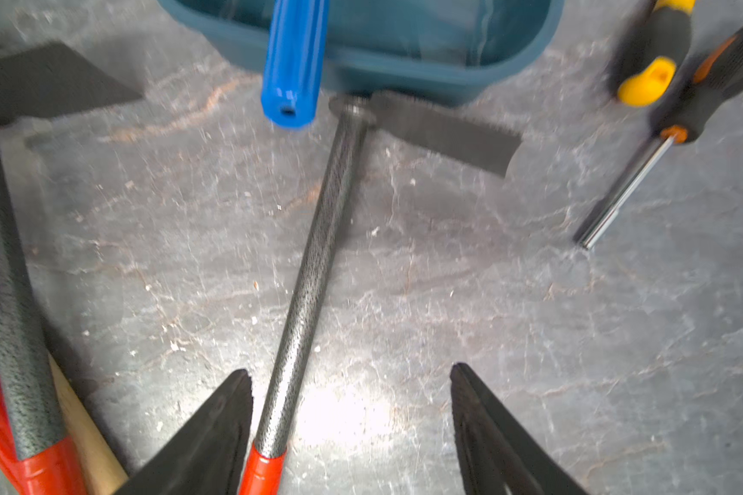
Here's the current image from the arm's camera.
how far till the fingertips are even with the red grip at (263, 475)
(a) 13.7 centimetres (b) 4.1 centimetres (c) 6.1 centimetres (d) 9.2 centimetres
(b) 4.1 centimetres
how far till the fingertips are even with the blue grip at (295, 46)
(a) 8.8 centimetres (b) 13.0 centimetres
(a) 8.8 centimetres
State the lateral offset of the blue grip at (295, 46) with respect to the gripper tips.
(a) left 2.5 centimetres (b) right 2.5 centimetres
(a) left 2.5 centimetres
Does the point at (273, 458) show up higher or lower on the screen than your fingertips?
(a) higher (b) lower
(b) lower
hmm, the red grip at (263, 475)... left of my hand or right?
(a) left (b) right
(a) left
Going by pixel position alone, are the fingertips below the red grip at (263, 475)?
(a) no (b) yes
(a) no
